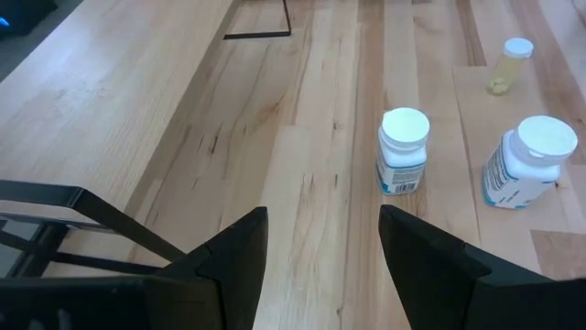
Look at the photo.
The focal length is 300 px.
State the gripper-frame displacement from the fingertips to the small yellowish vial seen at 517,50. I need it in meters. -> Move 0.221 m to the right, 0.066 m up and 0.235 m forward.
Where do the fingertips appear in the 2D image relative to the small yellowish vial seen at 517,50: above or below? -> In the 2D image, the fingertips are below the small yellowish vial seen at 517,50.
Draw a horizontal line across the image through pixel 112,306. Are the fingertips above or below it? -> The fingertips appear above pixel 112,306 in the image.
